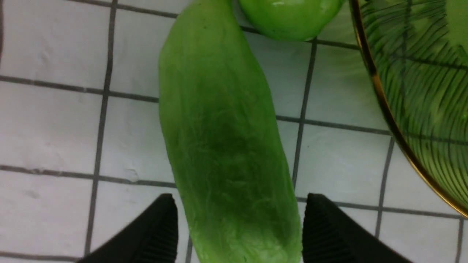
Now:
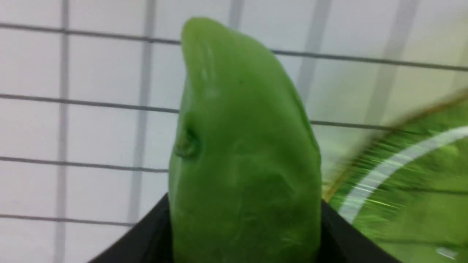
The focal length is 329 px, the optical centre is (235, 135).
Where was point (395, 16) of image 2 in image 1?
out of view
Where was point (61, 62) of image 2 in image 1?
out of view
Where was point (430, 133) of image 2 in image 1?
out of view
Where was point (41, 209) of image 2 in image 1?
out of view
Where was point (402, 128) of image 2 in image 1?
out of view
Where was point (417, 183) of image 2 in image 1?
out of view
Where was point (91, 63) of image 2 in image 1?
out of view
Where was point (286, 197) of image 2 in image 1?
moved
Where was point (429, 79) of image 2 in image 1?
out of view
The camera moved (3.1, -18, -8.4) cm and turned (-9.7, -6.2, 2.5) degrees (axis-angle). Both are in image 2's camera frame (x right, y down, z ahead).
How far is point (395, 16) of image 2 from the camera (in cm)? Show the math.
In image 1: out of view, so can't triangulate
Depth ≈ 19.1 cm
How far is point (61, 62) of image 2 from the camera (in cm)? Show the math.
In image 1: out of view, so can't triangulate
Depth ≈ 19.4 cm
